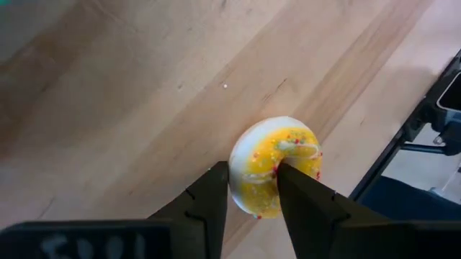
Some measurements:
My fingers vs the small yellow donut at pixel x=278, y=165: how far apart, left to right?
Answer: right 1.0 cm
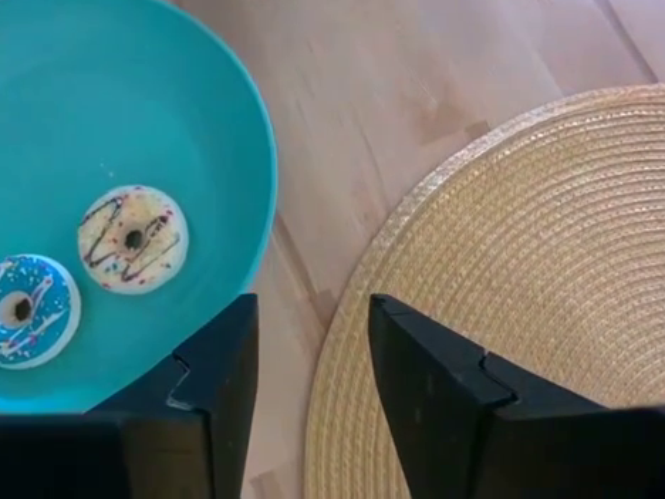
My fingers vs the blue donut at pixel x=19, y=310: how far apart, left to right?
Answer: left 12.5 cm
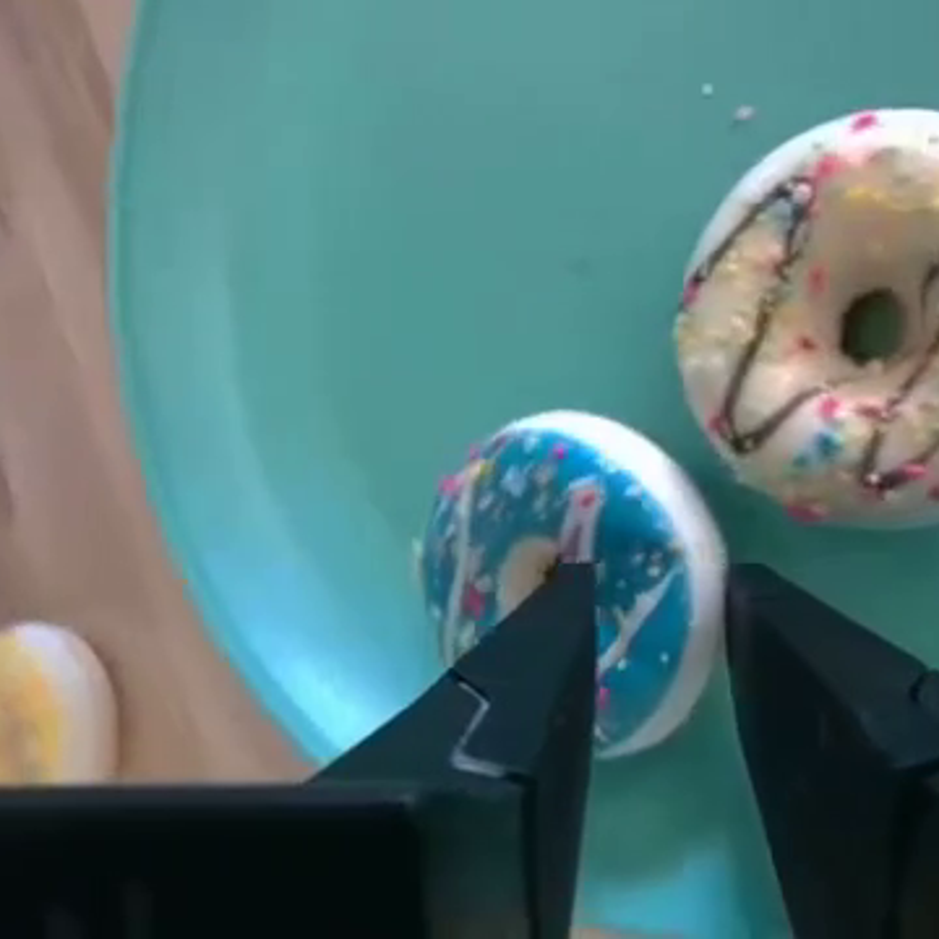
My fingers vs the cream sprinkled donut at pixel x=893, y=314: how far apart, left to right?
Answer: right 2.3 cm
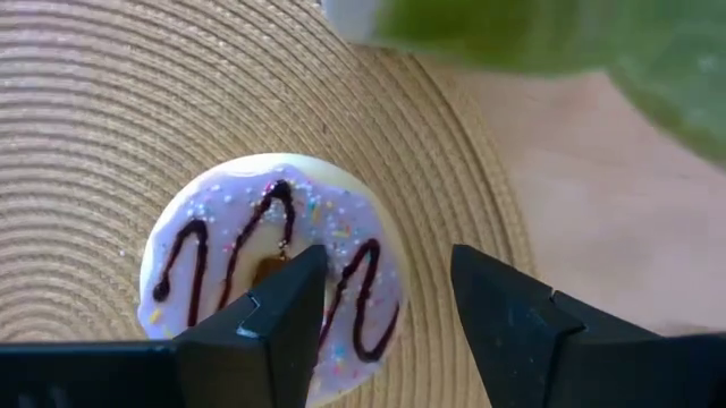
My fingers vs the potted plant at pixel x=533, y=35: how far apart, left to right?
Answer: right 5.1 cm
